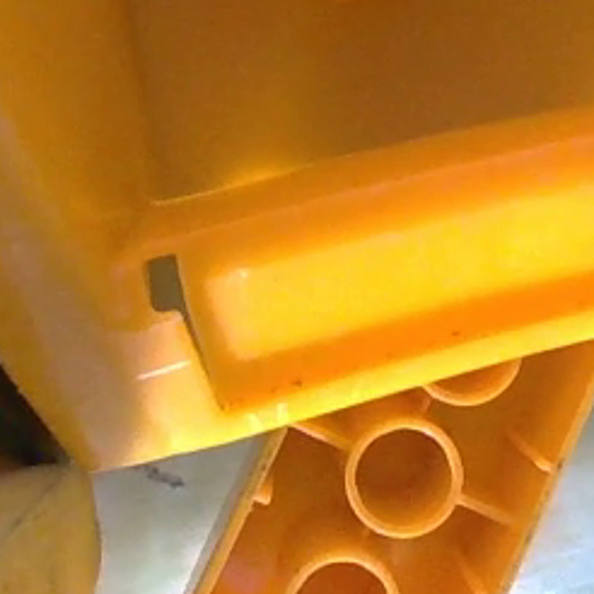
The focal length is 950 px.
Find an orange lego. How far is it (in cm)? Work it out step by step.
Position in the image: (360, 568)
Opposite edges: (259, 460), (513, 577)
Size in the image = √((513 − 259)² + (577 − 460)²) = 280 px
Physical size ≈ 3.1 cm
Distance = focal length × physical size / size in the image = 950 × 3.1 / 280 = 10.5 cm
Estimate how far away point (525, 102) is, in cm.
12.8
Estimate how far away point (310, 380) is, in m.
0.091
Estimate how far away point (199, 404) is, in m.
0.087
